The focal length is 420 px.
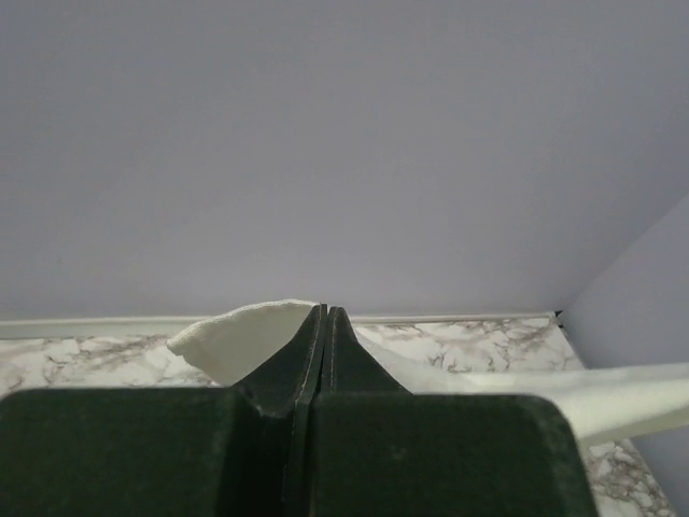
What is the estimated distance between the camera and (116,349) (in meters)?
0.642

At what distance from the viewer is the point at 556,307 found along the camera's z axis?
0.954 metres

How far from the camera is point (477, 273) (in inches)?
30.94

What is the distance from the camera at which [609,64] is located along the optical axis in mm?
507

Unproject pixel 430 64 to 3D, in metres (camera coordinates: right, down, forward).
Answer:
(0.091, -0.220, 0.463)

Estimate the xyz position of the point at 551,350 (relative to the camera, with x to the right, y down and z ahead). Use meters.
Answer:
(0.425, 0.181, 0.871)

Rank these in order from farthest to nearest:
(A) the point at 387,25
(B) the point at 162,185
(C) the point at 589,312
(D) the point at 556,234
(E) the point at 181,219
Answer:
(C) the point at 589,312 → (D) the point at 556,234 → (E) the point at 181,219 → (B) the point at 162,185 → (A) the point at 387,25

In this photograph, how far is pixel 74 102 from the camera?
419mm

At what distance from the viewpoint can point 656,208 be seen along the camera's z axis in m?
0.743

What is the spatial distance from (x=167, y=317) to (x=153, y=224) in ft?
0.678

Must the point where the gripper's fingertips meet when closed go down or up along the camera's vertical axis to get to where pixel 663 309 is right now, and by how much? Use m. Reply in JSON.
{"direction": "down", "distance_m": 0.065}

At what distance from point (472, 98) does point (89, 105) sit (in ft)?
1.384

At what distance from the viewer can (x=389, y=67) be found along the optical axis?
45.7 cm

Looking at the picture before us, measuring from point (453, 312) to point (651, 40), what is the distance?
54.5cm

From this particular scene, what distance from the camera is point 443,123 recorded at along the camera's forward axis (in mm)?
524

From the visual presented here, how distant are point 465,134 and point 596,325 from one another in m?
0.598

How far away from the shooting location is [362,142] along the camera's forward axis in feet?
1.714

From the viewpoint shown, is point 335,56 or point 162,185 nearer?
point 335,56

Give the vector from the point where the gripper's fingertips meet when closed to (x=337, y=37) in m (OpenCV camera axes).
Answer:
(-0.004, -0.247, 0.274)

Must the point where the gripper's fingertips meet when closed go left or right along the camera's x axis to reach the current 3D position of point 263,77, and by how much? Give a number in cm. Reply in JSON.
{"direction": "left", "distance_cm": 8.2}

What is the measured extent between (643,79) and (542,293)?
46.8 cm

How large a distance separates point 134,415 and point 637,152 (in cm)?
77.0

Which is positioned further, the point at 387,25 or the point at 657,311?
the point at 657,311

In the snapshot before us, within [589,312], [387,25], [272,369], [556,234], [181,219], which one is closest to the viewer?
[272,369]

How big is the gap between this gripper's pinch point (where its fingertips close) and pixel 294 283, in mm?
563

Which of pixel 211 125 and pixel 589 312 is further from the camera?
pixel 589 312

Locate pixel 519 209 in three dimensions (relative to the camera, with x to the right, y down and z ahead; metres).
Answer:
(0.276, -0.087, 0.674)
